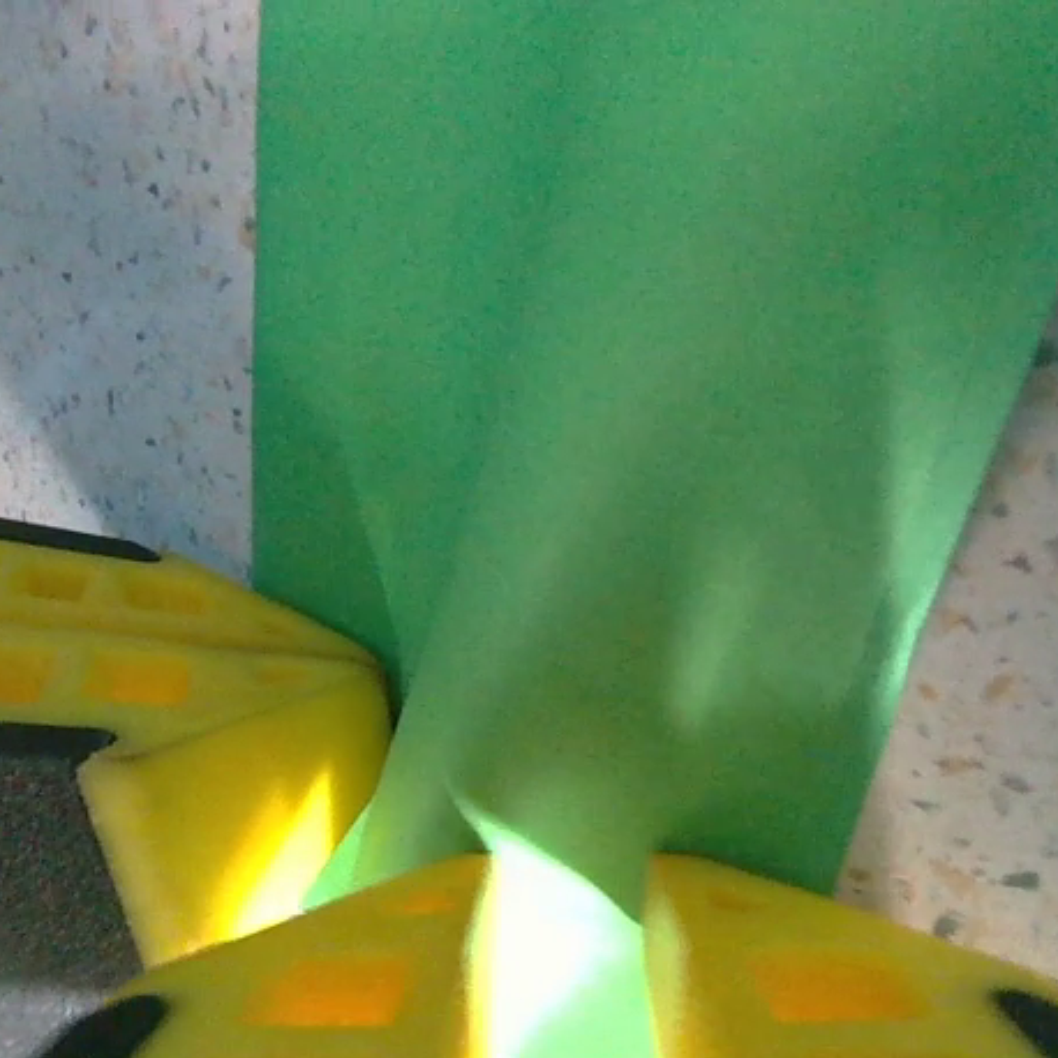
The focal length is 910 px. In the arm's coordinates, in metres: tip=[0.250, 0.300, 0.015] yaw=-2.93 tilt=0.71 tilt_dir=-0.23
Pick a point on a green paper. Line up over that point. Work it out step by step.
Green paper: pixel (657, 299)
Spot straight below the gripper: (594, 884)
Offset right in the image ≈ 0.009 m
Offset up in the image ≈ 0.058 m
Image right, in the arm's axes = (cos(yaw), sin(yaw)) = (cos(-2.93), sin(-2.93)) = (-0.978, -0.210)
Image up, in the arm's axes = (-sin(yaw), cos(yaw)) = (0.210, -0.978)
Move = offset right × image right + offset up × image up = 0.009 × (-0.978, -0.210) + 0.058 × (0.210, -0.978) = (0.003, -0.059) m
Target = tip + move = (0.250, 0.300) + (0.003, -0.059) = (0.253, 0.241) m
Length of the move = √(0.003² + (-0.059)²) = 0.059 m
Lined up already (within 0.02 m)? 0.059 ≥ 0.02, so no
